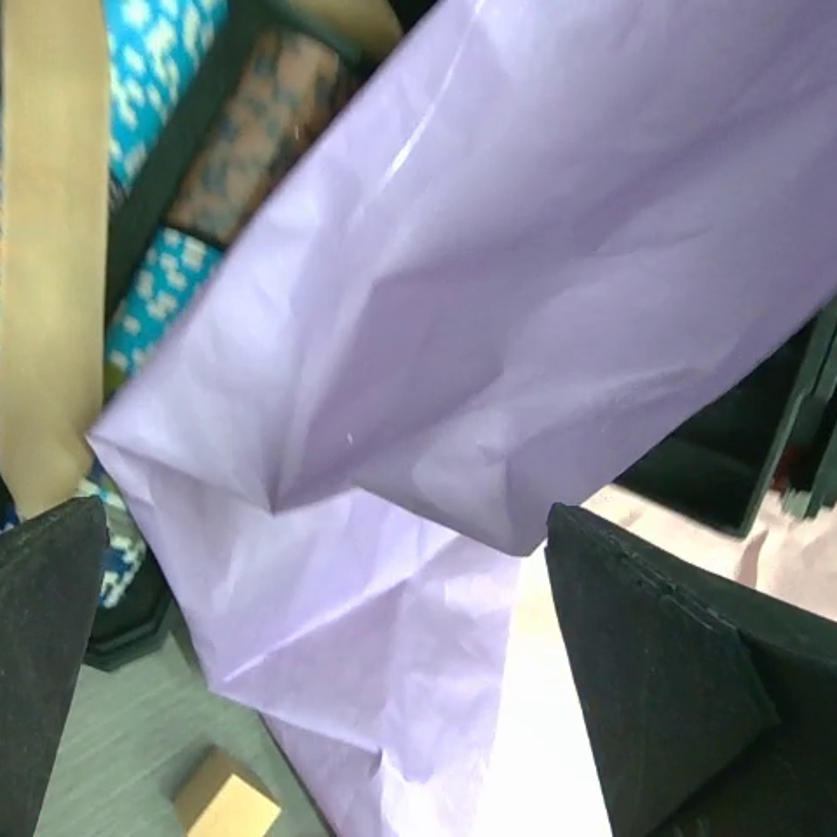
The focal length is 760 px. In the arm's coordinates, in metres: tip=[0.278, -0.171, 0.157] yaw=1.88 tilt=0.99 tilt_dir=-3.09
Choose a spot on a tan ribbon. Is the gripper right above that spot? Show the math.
Tan ribbon: at (56, 61)
Spot straight below the gripper: (260, 505)
Error right in the image ≈ -0.051 m
Error up in the image ≈ 0.113 m
Image right, in the arm's axes = (cos(yaw), sin(yaw)) = (cos(1.88), sin(1.88)) = (-0.304, 0.953)
Image up, in the arm's axes = (-sin(yaw), cos(yaw)) = (-0.953, -0.304)
Move = error right × image right + error up × image up = -0.051 × (-0.304, 0.953) + 0.113 × (-0.953, -0.304) = (-0.092, -0.083) m
Goal = tip + move = (0.278, -0.171) + (-0.092, -0.083) = (0.186, -0.254) m
Distance to move = √((-0.092)² + (-0.083)²) = 0.124 m
Lined up (within 0.02 m)? 0.124 ≥ 0.02, so no
